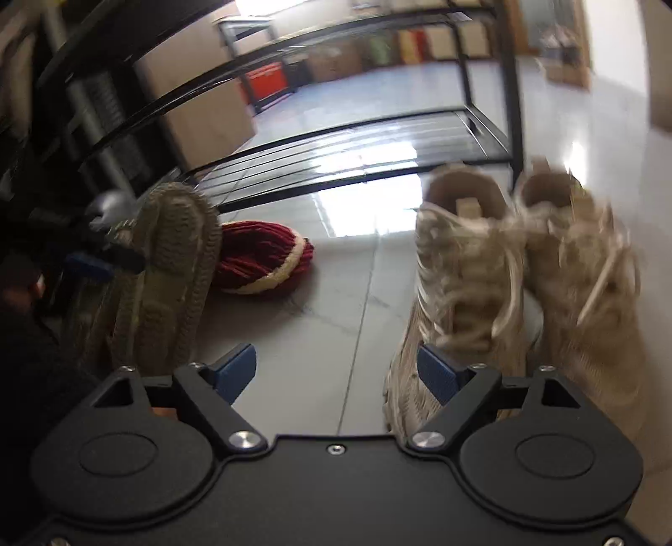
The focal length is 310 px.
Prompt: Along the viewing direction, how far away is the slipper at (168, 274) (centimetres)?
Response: approx. 28.6 centimetres

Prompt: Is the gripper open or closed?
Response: The gripper is open, with its two fingertips apart.

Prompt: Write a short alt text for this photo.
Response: A gripper faces a black metal rack on a shiny tiled floor, with a pair of worn beige lace-up shoes on the right.

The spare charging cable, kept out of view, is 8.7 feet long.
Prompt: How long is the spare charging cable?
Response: 8.7 feet

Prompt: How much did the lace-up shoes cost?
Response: Can't tell from the photo.

